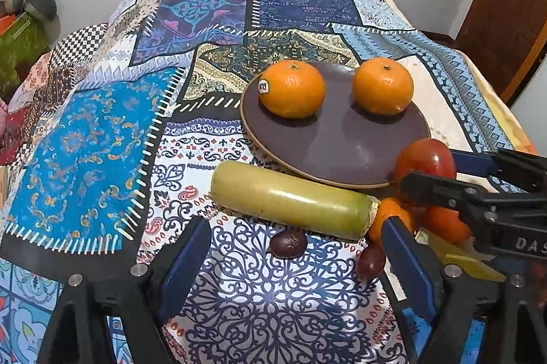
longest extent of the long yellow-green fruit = 110 mm
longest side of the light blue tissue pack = no light blue tissue pack in view
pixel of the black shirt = not in the image
